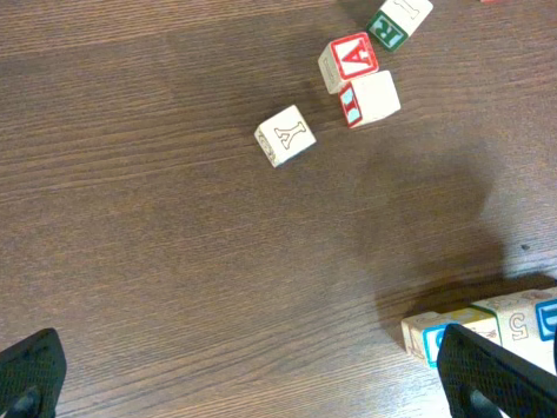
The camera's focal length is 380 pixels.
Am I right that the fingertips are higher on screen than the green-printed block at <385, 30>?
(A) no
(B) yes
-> A
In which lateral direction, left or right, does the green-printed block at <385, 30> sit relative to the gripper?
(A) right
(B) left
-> A
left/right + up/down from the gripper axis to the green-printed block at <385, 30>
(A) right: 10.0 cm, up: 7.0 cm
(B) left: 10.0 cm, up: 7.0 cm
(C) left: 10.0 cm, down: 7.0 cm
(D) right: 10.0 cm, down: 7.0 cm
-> A
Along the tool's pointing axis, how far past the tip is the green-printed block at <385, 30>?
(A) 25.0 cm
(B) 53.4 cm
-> A
